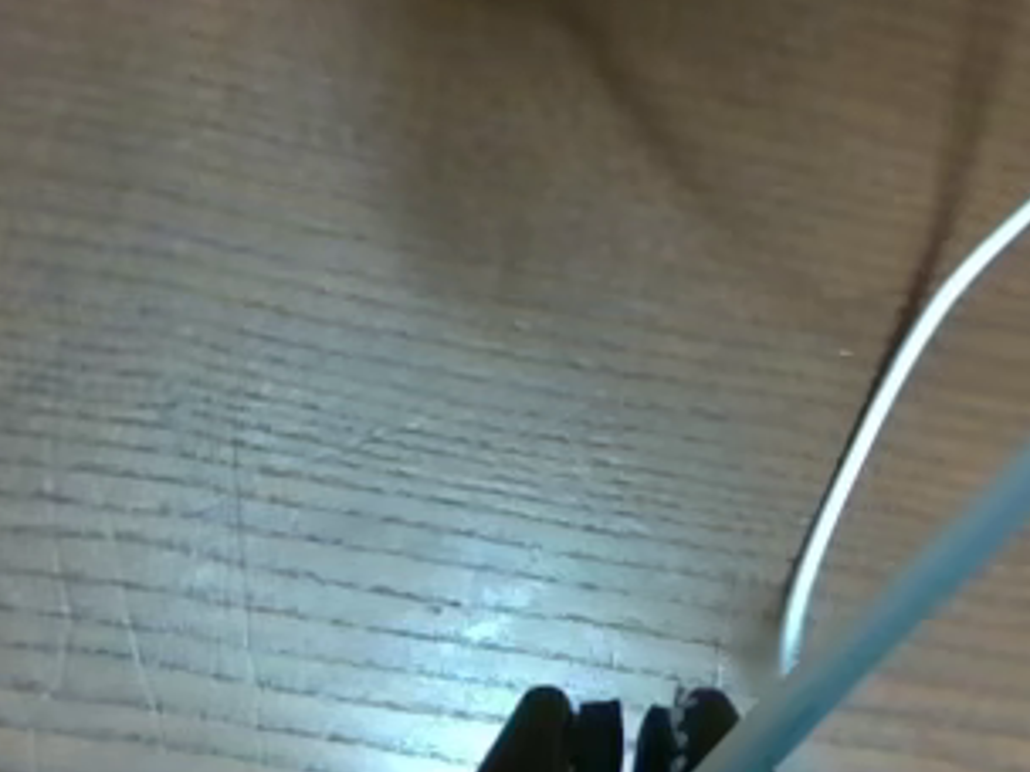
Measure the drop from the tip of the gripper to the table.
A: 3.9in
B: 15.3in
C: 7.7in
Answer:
A
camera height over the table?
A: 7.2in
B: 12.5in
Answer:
A
